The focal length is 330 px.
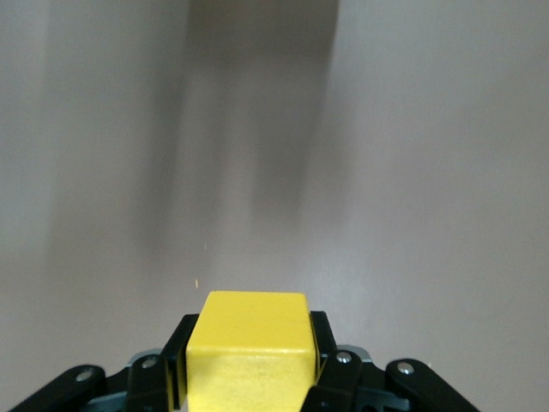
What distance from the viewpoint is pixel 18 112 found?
0.41 metres

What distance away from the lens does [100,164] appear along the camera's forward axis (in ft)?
1.31

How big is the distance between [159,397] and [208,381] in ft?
0.12

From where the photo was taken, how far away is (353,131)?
360mm

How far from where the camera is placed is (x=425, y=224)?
0.35 m

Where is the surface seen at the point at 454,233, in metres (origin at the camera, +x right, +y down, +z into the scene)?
(0.188, 0.028, 0.349)

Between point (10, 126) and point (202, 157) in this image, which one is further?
point (10, 126)

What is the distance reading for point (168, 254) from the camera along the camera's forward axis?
1.279ft

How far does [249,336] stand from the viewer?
0.420 feet

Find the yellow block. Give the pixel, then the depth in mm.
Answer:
[248,355], 120 mm

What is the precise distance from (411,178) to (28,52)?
48.1 centimetres

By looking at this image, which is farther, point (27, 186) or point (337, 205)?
point (27, 186)

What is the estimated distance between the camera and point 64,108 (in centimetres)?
40.2

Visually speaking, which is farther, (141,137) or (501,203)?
(141,137)

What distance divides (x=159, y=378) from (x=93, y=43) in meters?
0.43

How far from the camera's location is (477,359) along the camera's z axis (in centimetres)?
34.9

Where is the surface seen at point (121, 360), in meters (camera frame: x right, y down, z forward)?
(-0.189, 0.186, 0.400)

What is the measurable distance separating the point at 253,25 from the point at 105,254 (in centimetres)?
32.0
